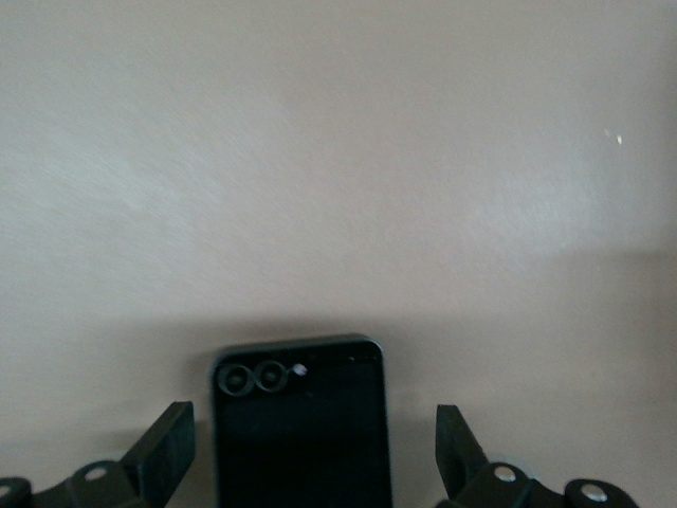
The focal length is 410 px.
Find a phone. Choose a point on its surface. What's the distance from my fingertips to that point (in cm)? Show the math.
Where the fingertips would meet: pixel (316, 413), depth ≈ 16.4 cm
Phone: pixel (302, 428), depth ≈ 15.0 cm
Ahead = object depth - fingertip depth = 15.0 - 16.4 = -1.4 cm
Right of the fingertips ≈ -0.4 cm
Down from the fingertips ≈ 0.0 cm
Straight-line distance = √(ahead² + right² + down²) = √((-1.4)² + (-0.4)² + 0.0²) = 1.5 cm
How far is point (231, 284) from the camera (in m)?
0.17
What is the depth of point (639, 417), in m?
0.22
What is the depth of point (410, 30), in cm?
19.3
